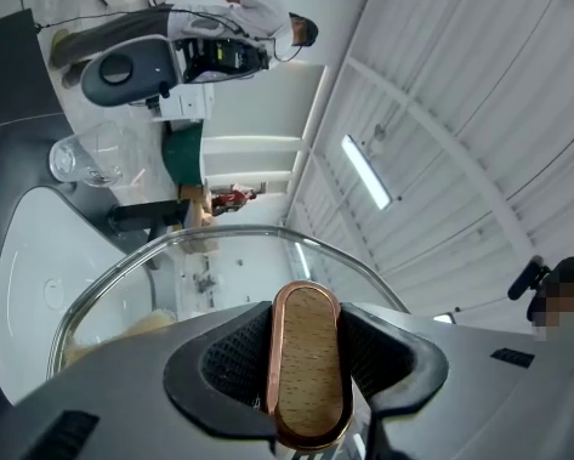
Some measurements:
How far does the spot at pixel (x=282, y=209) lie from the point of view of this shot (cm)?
Close to 498.7 cm.

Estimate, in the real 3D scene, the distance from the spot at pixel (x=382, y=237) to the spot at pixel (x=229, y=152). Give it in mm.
Roughly 2996 mm in a straight line.

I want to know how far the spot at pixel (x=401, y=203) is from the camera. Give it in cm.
Roughly 195.4 cm.

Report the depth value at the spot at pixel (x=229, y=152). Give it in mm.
Roughly 3217 mm from the viewpoint.

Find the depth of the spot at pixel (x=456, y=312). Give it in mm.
Close to 1379 mm.

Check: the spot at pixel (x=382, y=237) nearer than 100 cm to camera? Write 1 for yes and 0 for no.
0

